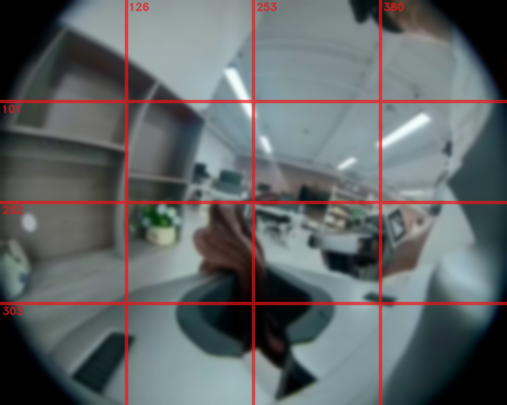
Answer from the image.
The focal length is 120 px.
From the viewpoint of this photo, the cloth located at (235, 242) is 0.09 m away.
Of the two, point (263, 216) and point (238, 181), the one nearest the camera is point (238, 181).
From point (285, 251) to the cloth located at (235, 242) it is 2.43 m.
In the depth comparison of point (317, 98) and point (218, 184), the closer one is point (317, 98).
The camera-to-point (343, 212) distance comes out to 4.12 m.
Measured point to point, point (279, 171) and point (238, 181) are 2.52 m apart.
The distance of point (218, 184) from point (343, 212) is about 4.77 m.
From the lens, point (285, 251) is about 2.22 m away.
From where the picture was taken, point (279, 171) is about 4.65 m away.
